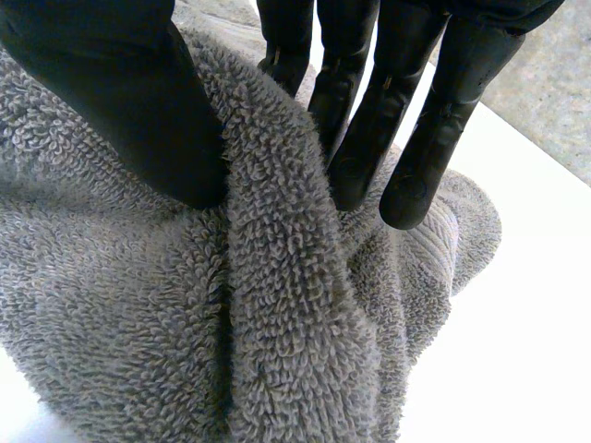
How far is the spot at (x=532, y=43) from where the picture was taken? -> 57 cm
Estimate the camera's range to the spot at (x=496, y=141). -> 48 cm
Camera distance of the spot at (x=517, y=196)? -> 37 cm
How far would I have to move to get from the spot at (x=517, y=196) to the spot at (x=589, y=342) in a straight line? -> 17 cm
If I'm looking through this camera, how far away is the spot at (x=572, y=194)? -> 47 cm
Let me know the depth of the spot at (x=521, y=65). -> 59 cm
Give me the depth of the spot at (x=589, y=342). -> 24 cm
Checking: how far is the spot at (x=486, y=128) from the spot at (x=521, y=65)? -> 18 cm
